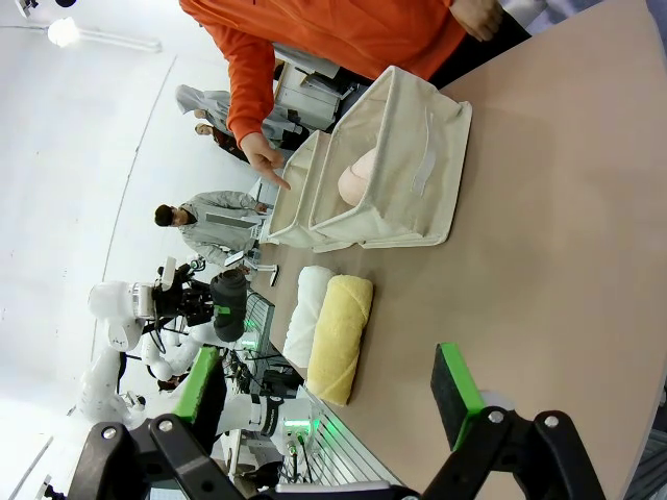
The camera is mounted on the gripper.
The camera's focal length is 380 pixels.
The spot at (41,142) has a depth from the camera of 3.80 meters.
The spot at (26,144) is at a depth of 3.72 meters.
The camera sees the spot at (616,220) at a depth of 0.26 meters.
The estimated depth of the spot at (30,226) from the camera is 3.74 meters.
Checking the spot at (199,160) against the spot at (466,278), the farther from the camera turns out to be the spot at (199,160).
